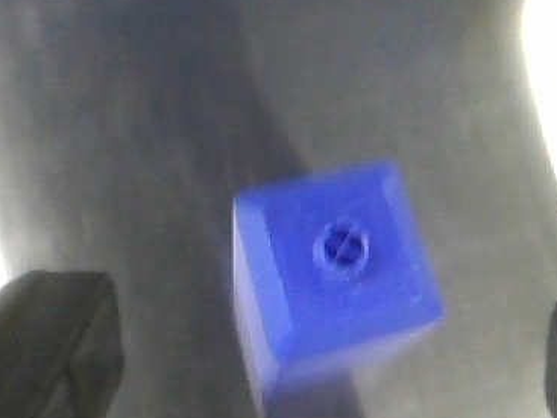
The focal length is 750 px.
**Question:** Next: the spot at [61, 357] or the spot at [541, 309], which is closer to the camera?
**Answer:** the spot at [61, 357]

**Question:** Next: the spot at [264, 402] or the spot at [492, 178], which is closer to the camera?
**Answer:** the spot at [264, 402]

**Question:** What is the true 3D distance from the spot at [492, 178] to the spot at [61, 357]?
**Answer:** 211 mm

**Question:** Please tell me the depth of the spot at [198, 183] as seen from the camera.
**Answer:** 259 mm

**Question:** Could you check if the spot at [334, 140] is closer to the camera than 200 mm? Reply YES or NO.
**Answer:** NO

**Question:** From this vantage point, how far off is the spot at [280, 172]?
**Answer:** 263 mm

